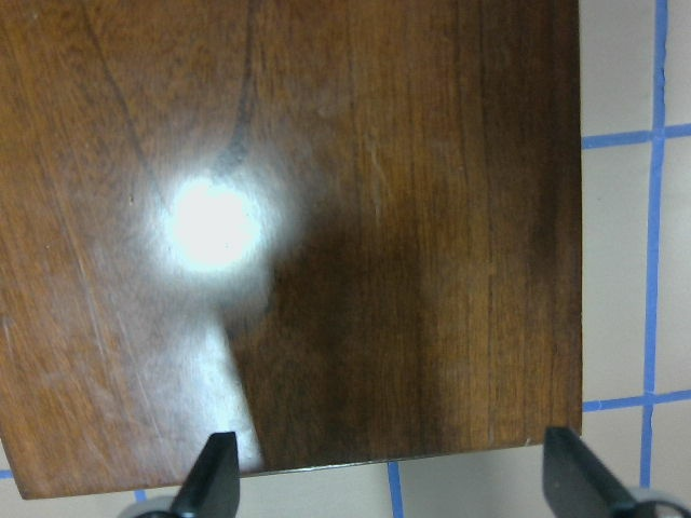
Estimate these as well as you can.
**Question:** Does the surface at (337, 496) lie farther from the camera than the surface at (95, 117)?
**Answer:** Yes

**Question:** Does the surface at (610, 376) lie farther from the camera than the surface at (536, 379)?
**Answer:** Yes

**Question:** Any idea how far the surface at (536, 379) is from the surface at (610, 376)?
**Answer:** Approximately 289 mm

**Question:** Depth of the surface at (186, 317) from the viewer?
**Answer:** Approximately 208 mm

